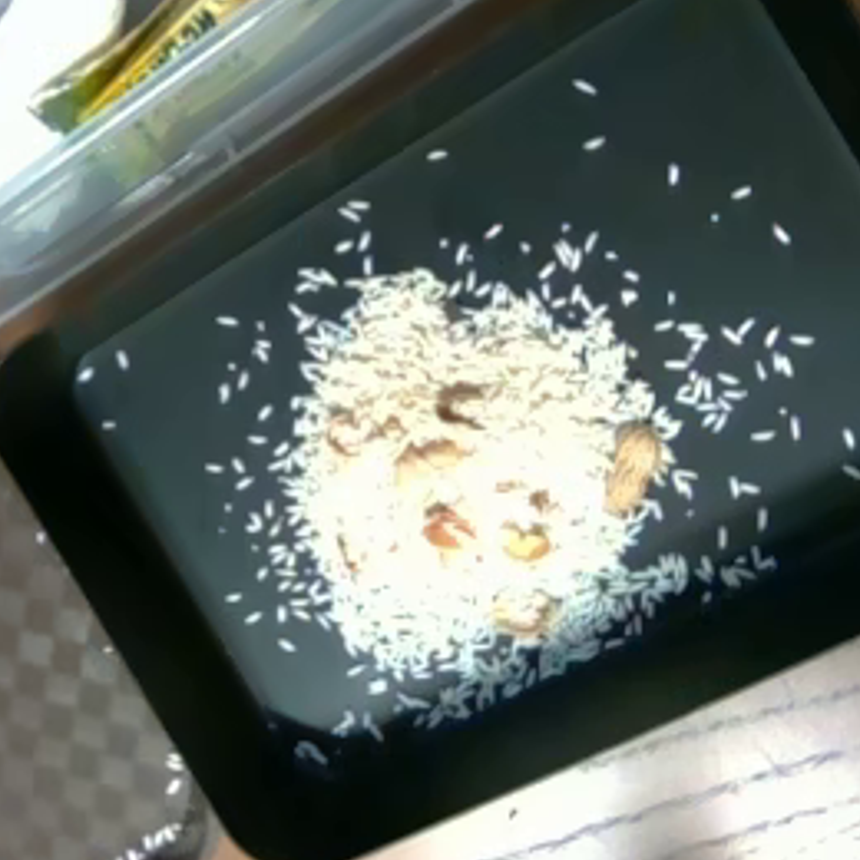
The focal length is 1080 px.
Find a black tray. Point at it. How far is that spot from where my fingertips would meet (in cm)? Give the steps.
Where the fingertips would meet: at (338, 710), depth ~ 9.5 cm
Black tray: at (699, 61), depth ~ 30.6 cm
Forward = object depth - fingertip depth = 30.6 - 9.5 = 21.1 cm
Right of the fingertips ~ 10.3 cm
Down from the fingertips ~ -10.8 cm
Total distance = sqrt(forward**2 + right**2 + down**2) = sqrt(21.1**2 + 10.3**2 + (-10.8)**2) = 25.8 cm
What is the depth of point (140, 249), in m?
0.353
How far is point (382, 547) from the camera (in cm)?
34.6
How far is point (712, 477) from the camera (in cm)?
31.9
